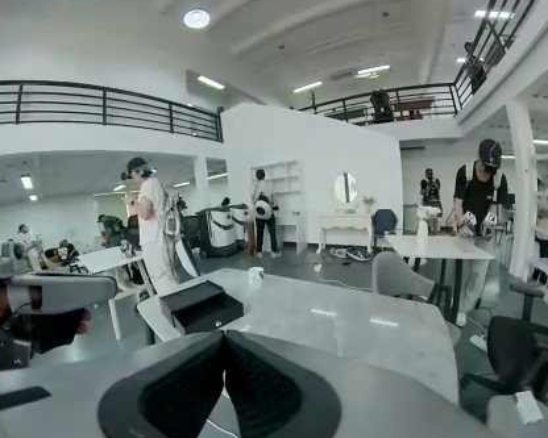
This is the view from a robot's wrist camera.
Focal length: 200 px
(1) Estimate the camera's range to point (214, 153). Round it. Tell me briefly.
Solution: Roughly 4.7 m.
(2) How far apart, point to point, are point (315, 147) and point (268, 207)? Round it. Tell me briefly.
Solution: roughly 1.7 m
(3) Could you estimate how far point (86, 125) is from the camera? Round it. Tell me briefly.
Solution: 2.2 m, roughly.
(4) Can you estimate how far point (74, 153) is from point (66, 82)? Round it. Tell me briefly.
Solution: It's about 1.3 m.
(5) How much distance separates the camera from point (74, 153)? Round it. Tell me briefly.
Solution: I'd say 2.1 m.
